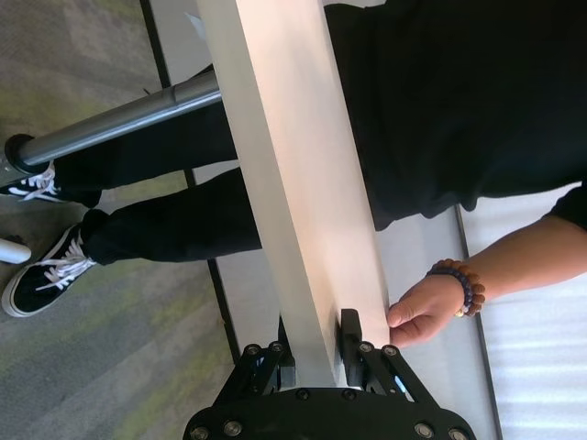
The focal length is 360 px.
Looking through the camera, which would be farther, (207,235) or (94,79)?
(94,79)

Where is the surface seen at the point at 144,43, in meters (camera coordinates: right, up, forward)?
(-0.581, 0.695, 1.397)

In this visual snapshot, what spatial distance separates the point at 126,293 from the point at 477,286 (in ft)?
3.229

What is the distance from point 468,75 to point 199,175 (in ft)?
4.012

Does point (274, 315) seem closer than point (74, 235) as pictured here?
No

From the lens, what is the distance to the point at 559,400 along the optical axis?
1.233 m

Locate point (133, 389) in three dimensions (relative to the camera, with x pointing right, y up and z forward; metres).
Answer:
(-0.470, -0.491, 1.052)

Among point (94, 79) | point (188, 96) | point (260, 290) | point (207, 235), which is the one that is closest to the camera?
point (188, 96)

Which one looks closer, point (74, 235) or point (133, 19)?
point (74, 235)

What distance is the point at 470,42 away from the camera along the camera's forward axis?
45.2cm

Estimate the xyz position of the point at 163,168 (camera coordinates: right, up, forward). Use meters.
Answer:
(-0.264, 0.109, 0.735)

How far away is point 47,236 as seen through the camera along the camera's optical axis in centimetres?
89.0

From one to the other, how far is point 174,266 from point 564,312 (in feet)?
4.425

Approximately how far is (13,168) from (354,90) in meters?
0.457

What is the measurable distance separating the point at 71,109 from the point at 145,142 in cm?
51.3

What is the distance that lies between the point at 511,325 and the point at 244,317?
1.015m

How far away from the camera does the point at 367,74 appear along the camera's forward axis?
52.6 centimetres

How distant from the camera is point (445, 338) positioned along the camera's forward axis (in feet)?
4.352

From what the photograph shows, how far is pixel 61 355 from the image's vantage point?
0.870m

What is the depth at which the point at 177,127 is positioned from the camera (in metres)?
0.666

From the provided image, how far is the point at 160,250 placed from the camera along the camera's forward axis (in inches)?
30.04

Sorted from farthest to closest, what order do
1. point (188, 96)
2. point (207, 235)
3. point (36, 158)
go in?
point (207, 235) > point (36, 158) > point (188, 96)

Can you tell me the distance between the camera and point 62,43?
3.409 feet
